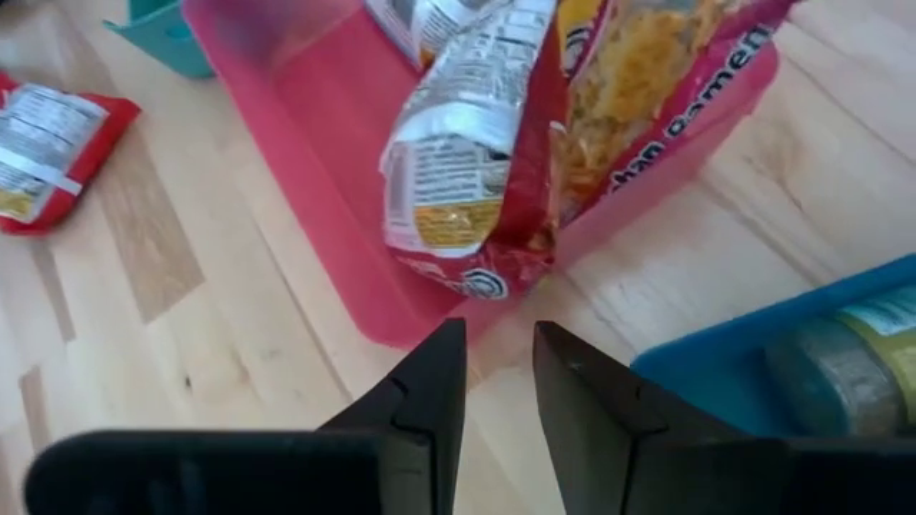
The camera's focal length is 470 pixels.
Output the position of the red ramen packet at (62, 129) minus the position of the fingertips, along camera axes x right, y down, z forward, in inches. (-10.9, -4.2, 8.0)
